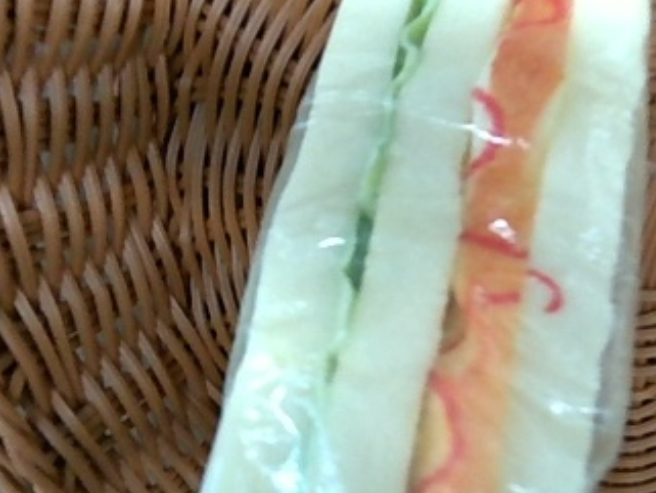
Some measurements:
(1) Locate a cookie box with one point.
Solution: I can't find the cookie box in this picture.
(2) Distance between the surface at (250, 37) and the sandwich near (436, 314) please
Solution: approx. 0.094 m
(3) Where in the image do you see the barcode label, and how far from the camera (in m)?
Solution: I don't see any barcode label in this image.
